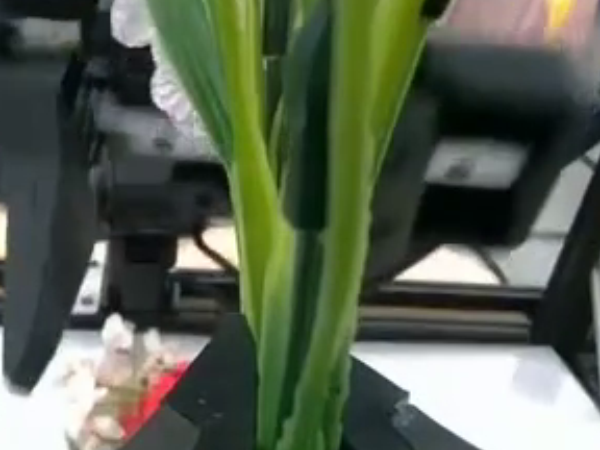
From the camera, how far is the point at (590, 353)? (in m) 0.585 meters
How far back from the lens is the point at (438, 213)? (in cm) 19.4 centimeters
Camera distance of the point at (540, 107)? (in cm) 16.5 centimeters
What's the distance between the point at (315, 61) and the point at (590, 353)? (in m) 0.583 meters
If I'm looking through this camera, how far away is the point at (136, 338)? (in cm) 50.3 centimeters
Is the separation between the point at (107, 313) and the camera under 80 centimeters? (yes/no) yes
